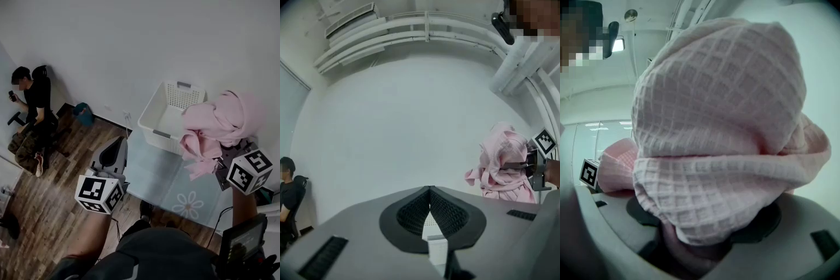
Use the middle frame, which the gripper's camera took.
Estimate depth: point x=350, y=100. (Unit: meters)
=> 0.931
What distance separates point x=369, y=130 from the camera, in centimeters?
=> 79.5
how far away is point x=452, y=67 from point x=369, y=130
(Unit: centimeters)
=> 133.5
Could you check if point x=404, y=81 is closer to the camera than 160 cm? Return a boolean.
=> True
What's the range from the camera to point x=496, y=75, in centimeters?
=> 58.7
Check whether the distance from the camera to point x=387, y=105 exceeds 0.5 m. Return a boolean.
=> True
